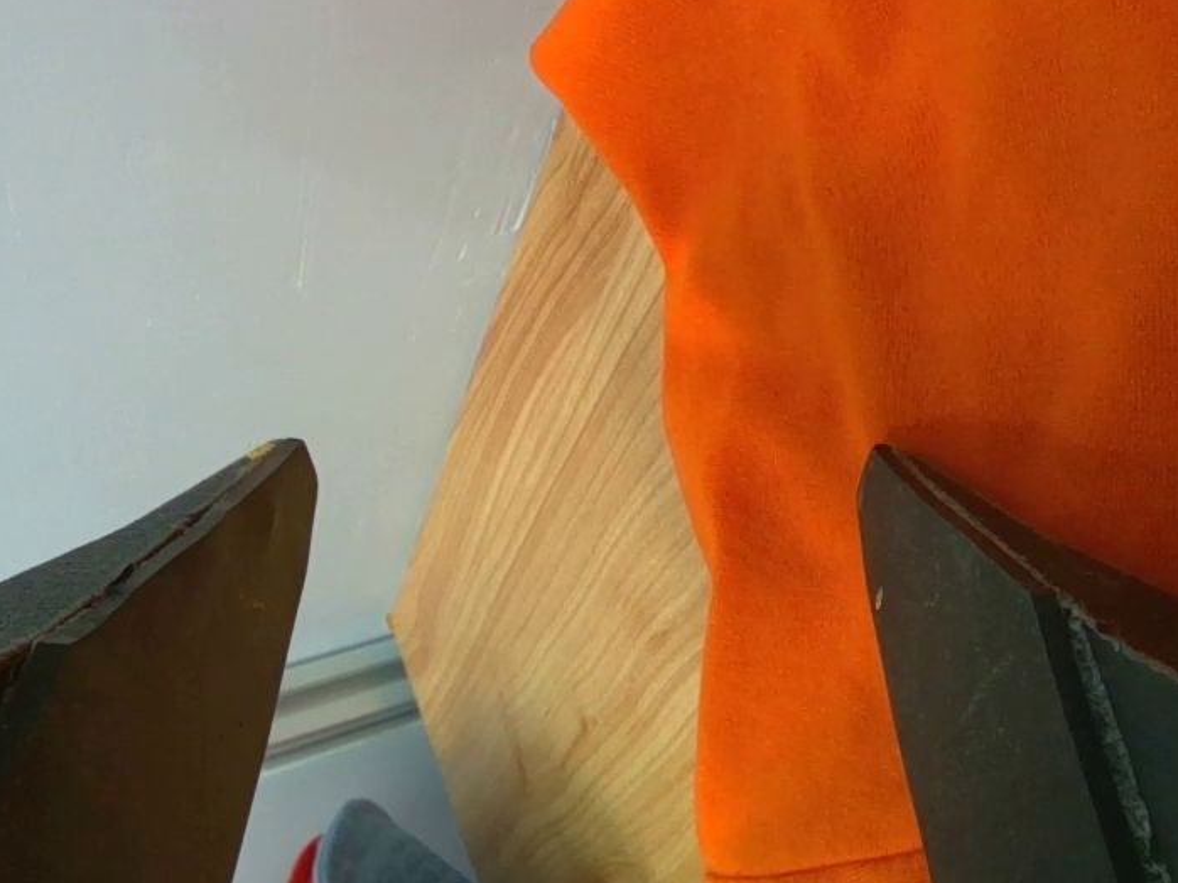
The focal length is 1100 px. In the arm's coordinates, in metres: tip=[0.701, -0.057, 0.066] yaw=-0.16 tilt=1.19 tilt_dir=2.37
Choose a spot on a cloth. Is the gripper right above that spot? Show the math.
Cloth: pixel (1097, 48)
Going straight down, the gripper lands at: (809, 435)
Gap right in the image: about 0.039 m
Gap up in the image: about 0.059 m
Image right, in the arm's axes = (cos(yaw), sin(yaw)) = (cos(-0.16), sin(-0.16)) = (0.987, -0.159)
Image up, in the arm's axes = (-sin(yaw), cos(yaw)) = (0.159, 0.987)
Move = gap right * image right + gap up * image up = 0.039 * (0.987, -0.159) + 0.059 * (0.159, 0.987) = (0.048, 0.052) m
Goal = tip + move = (0.701, -0.057) + (0.048, 0.052) = (0.749, -0.005) m
Distance to move = sqrt(0.048^2 + 0.052^2) = 0.071 m
Lined up (within 0.02 m)? 0.071 >= 0.02, so no
